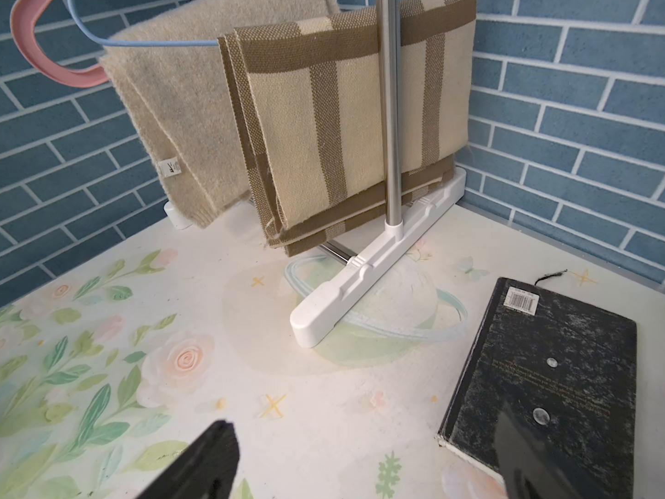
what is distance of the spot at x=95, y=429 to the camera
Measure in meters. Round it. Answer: 0.37 meters
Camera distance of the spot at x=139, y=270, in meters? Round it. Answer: 0.55 meters
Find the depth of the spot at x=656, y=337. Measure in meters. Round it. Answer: 0.33 meters
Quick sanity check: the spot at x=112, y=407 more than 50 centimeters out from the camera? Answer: No
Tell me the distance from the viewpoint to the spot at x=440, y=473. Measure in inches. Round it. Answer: 11 inches
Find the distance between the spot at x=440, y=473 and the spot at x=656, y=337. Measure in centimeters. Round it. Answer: 30 centimeters
